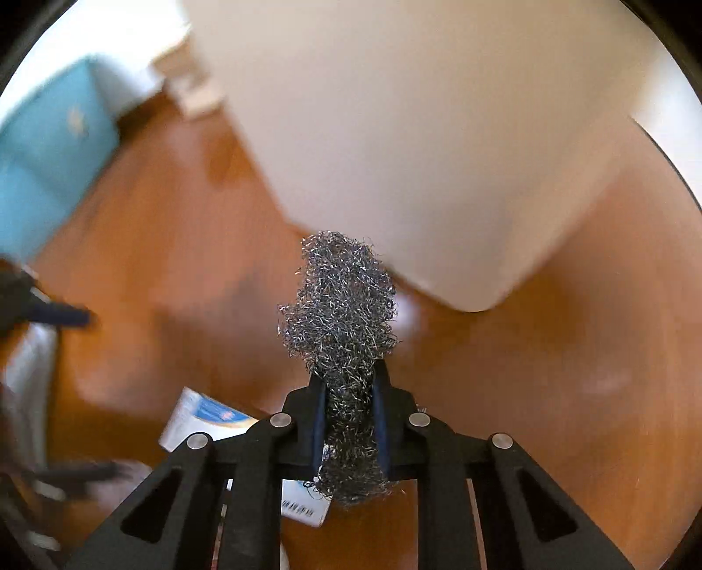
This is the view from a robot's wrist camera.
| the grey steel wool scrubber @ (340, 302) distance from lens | 4.4 in |
